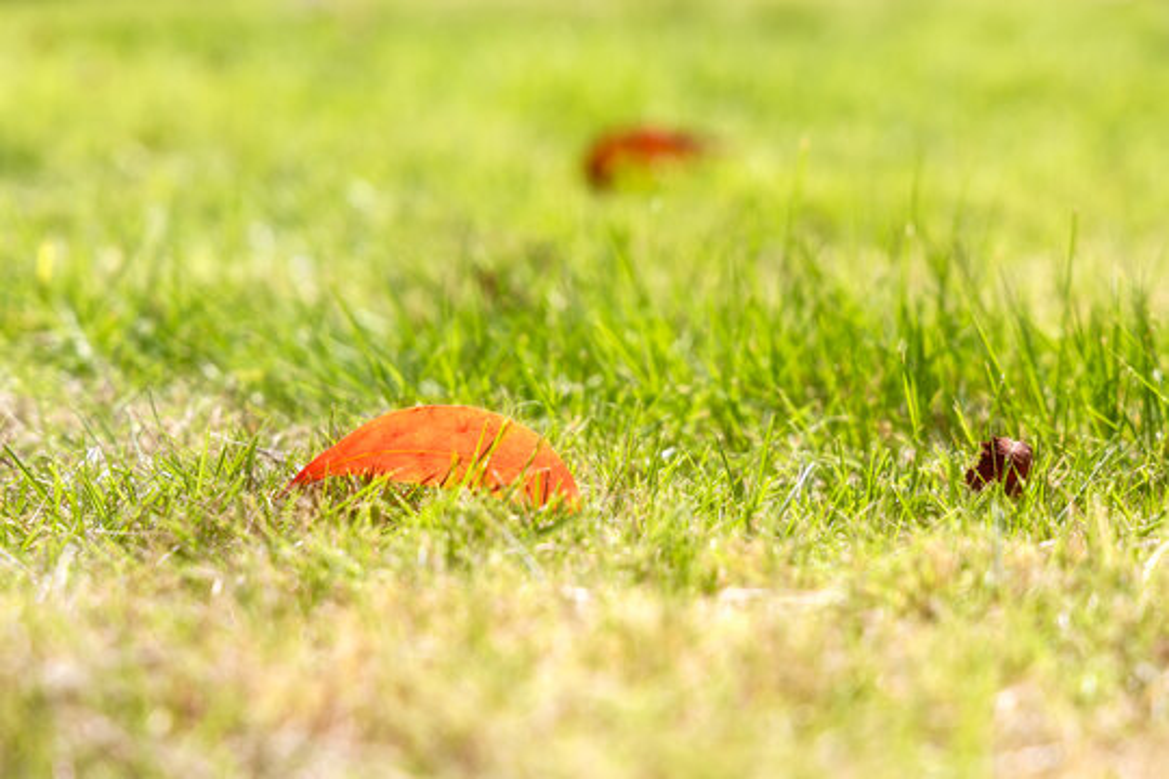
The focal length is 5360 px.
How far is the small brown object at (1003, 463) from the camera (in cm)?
164.5
